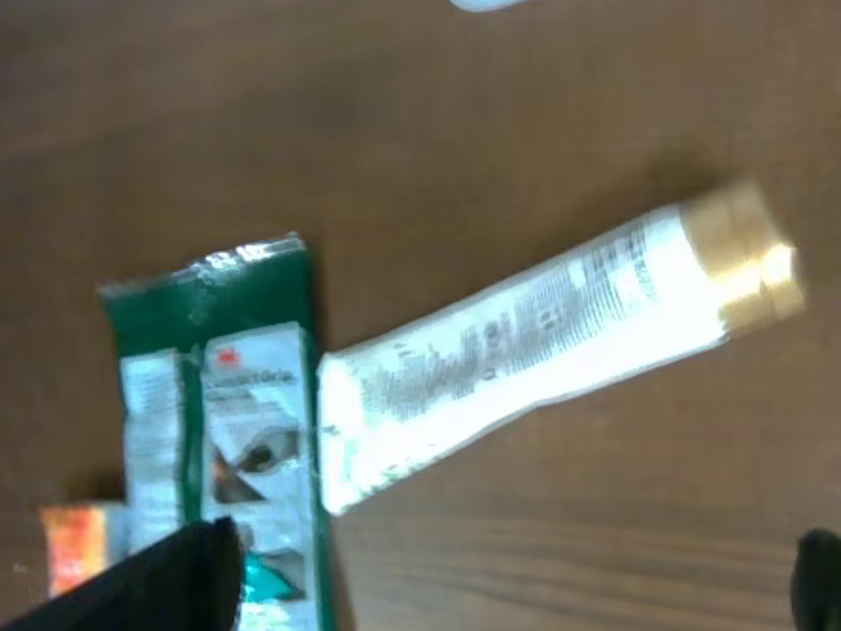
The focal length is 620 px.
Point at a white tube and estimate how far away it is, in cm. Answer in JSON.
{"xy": [681, 280], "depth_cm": 21.0}
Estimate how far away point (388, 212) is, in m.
0.307
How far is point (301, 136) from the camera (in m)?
0.334
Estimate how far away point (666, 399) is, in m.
0.246
